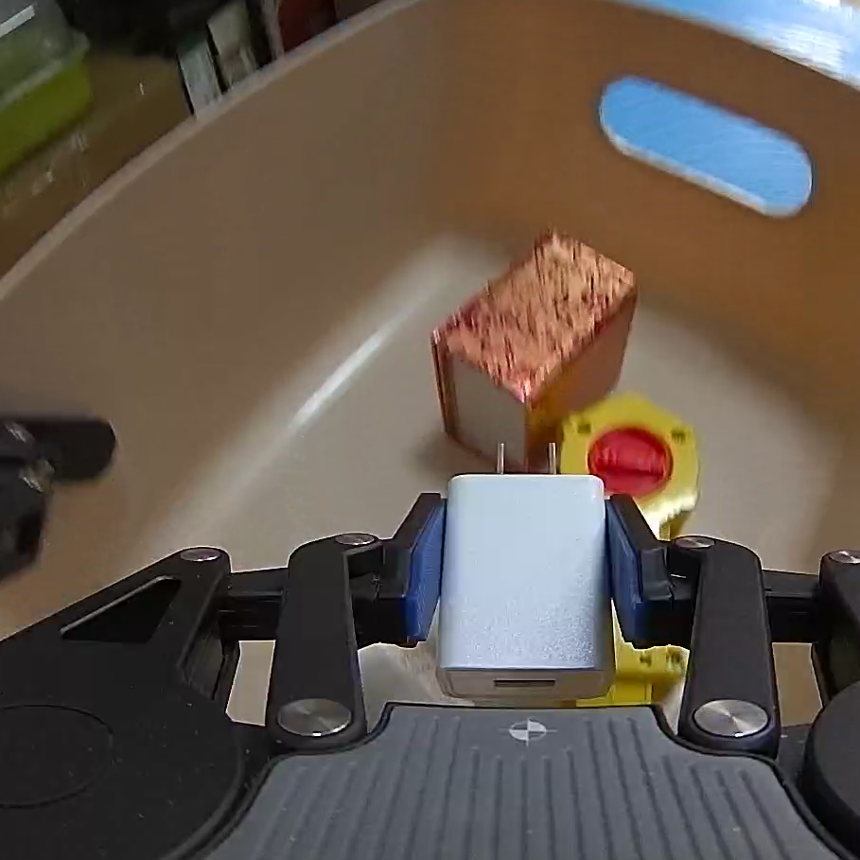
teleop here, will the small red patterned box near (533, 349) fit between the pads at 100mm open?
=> Yes.
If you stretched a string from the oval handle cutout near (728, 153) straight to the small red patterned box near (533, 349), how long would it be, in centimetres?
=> Close to 21.4cm.
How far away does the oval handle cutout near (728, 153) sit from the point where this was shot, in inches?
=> I'd estimate 14.3in.
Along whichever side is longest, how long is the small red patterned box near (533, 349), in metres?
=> 0.082m, roughly.
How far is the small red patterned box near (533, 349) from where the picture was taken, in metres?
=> About 0.212m from the camera.
